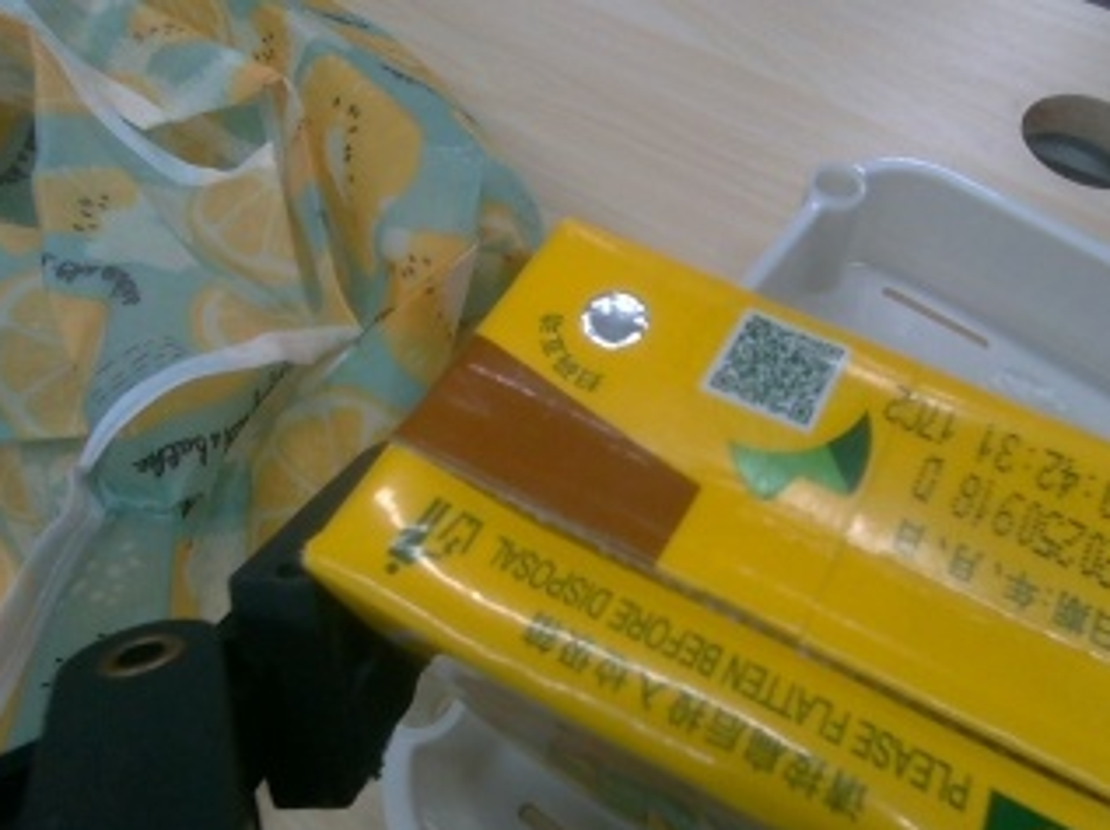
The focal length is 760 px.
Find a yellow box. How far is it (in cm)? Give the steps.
Position in the image: (684, 481)
Endpoints: (711, 790), (888, 356)
Apparent size = sqrt((888 - 711)^2 + (790 - 356)^2) = 469 px
True size: about 4.4 cm
Depth = focal length * true size / apparent size = 760 * 4.4 / 469 = 7.1 cm
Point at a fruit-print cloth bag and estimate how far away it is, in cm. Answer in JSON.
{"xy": [229, 218], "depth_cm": 17.7}
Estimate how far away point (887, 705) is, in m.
0.061
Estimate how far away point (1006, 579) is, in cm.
6.6
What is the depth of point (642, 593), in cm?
6.5
